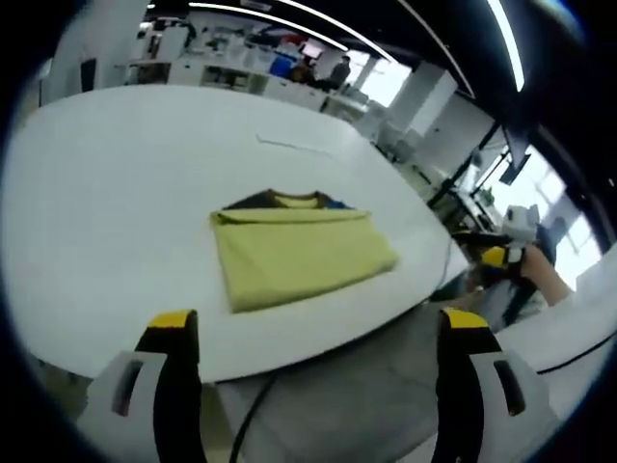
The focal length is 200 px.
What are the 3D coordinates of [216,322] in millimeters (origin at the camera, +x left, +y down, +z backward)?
(124, 119, -212)

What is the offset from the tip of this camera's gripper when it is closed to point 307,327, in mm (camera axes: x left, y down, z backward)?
(11, 91, -139)

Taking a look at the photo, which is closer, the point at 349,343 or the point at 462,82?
the point at 349,343

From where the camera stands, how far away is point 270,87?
1948 millimetres

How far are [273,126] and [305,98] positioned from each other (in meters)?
1.96

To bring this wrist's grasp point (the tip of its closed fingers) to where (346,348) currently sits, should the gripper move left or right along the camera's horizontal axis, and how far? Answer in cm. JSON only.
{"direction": "right", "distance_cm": 5.0}

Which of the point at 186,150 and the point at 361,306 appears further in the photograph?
the point at 186,150

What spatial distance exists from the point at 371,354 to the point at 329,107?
3.93 meters

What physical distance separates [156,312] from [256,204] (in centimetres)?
25.9

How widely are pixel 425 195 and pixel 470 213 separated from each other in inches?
69.07

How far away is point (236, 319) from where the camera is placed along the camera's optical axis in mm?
228

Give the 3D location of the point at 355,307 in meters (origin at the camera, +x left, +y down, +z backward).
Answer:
(-0.065, 0.136, -0.323)

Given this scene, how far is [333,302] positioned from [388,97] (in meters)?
6.93

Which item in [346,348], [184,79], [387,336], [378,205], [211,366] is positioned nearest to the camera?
[211,366]

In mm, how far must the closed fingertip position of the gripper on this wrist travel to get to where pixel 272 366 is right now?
154

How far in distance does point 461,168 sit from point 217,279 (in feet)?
3.82

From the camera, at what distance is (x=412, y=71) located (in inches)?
173.86

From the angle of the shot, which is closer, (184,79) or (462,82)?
(184,79)

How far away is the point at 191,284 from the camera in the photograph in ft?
0.75

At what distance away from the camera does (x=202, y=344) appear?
185 mm

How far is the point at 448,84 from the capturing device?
9.608 ft

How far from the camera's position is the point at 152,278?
0.660 feet

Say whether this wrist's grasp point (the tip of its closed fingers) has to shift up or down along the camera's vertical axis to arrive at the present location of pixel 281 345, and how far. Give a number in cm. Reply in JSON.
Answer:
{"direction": "down", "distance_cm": 10.3}

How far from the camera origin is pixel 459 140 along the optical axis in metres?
3.71

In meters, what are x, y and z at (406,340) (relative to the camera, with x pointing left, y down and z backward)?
(-0.177, 0.224, -0.332)

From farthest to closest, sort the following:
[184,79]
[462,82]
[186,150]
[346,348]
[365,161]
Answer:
[462,82] → [184,79] → [365,161] → [186,150] → [346,348]

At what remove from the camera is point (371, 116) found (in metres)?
2.37
